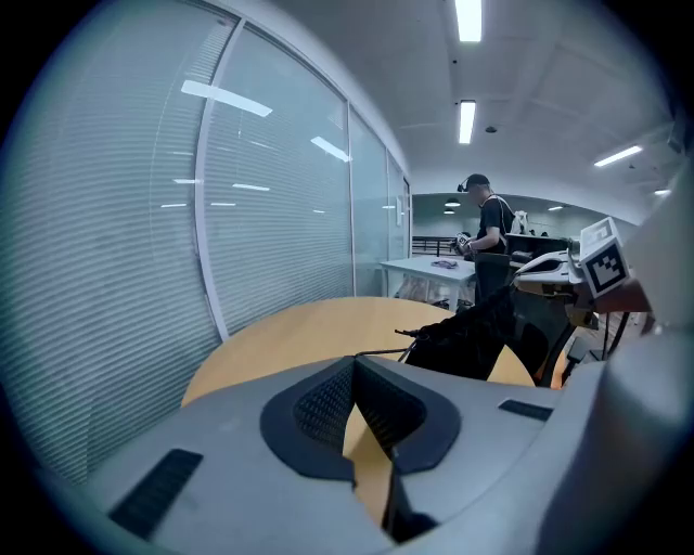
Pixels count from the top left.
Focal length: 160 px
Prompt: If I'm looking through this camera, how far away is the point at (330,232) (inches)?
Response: 44.3 inches

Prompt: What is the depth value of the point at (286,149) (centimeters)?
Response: 70.7 centimeters

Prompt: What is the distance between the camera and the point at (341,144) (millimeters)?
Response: 1110 millimeters

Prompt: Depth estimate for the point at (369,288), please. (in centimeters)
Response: 183.2 centimeters

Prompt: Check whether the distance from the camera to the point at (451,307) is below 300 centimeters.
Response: yep

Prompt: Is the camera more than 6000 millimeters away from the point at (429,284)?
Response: nope

